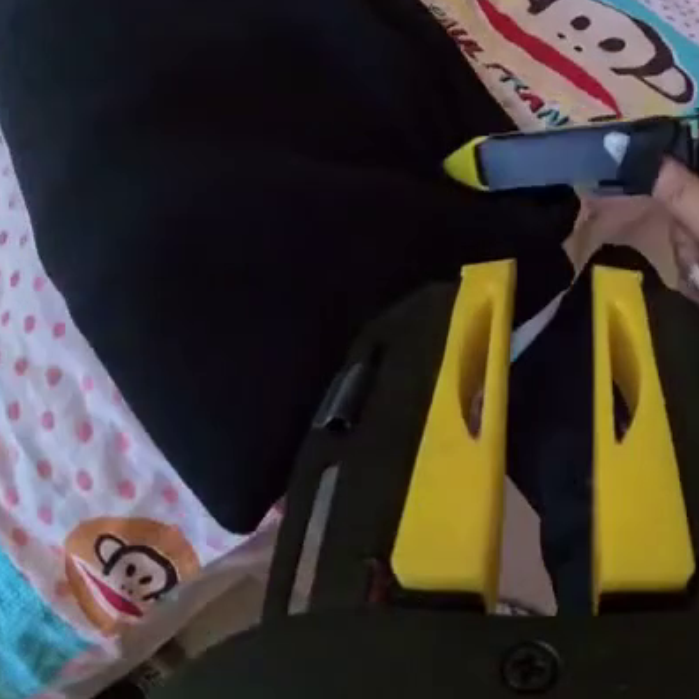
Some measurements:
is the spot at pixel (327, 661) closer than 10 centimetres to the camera Yes
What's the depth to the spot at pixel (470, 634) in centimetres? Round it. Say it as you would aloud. Five centimetres
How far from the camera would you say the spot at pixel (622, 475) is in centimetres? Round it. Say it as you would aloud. Seven centimetres
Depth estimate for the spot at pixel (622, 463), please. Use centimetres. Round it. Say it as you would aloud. Seven centimetres
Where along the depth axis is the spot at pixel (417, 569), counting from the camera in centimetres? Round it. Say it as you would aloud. Seven centimetres
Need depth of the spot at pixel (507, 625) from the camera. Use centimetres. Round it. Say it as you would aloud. Five centimetres
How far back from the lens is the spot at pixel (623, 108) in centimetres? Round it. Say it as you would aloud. Thirty-one centimetres
